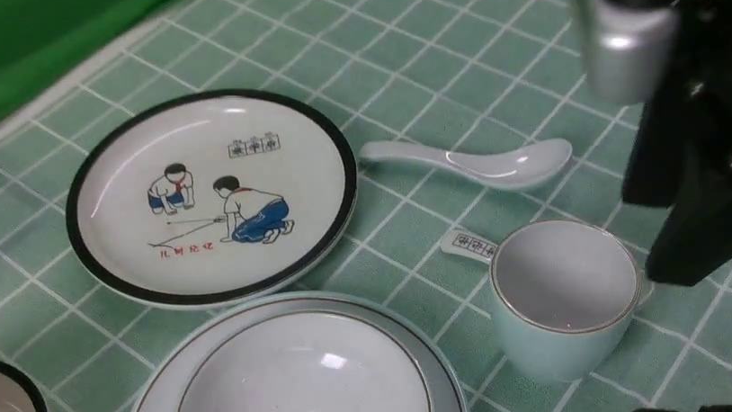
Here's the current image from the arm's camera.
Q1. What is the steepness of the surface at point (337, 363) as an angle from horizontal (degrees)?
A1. 49

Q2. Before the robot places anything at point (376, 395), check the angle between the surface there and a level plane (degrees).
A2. 43

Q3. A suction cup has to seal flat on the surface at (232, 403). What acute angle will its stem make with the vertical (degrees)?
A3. 54

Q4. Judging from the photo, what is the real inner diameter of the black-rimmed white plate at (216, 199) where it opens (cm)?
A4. 17.6

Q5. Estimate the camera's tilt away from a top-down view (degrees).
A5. 42

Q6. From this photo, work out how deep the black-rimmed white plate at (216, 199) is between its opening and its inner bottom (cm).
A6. 1.8

